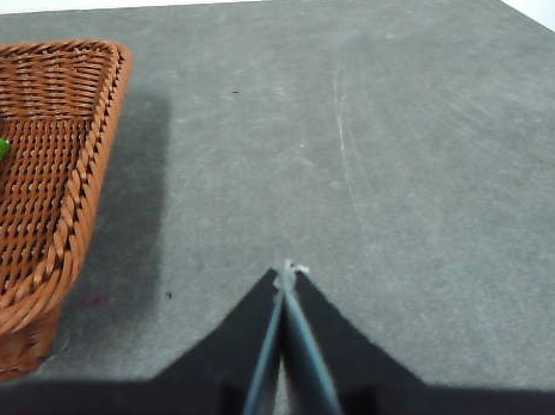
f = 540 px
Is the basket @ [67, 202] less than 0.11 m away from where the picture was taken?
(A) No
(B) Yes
A
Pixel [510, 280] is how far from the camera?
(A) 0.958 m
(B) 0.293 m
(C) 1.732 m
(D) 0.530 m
B
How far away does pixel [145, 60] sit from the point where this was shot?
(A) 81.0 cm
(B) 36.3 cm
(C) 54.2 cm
C
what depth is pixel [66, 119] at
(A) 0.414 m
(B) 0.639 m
A
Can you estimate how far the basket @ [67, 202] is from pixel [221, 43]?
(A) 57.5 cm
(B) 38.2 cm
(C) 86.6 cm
B
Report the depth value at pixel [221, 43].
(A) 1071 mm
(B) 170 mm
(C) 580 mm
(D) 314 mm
C
